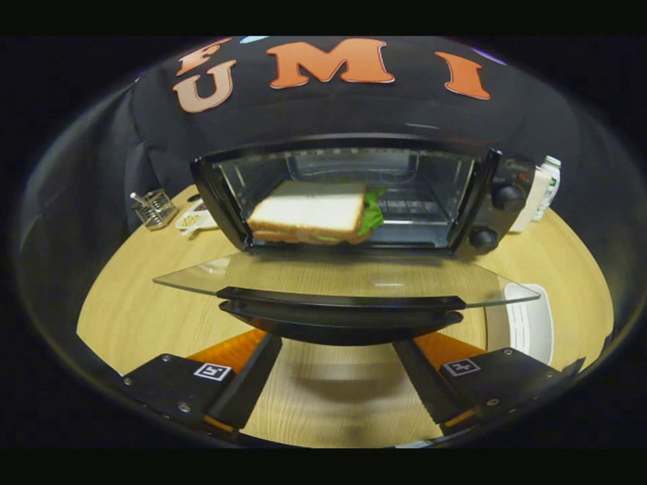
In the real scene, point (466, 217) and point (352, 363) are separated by 216 mm, point to point.
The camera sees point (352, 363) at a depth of 204 mm.
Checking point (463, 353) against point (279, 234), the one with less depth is point (463, 353).
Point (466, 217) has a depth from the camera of 194 mm.
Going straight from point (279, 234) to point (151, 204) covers 524 mm.
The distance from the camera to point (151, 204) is 493 mm.
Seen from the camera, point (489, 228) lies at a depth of 194 mm.
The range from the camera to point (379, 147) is 164 mm.
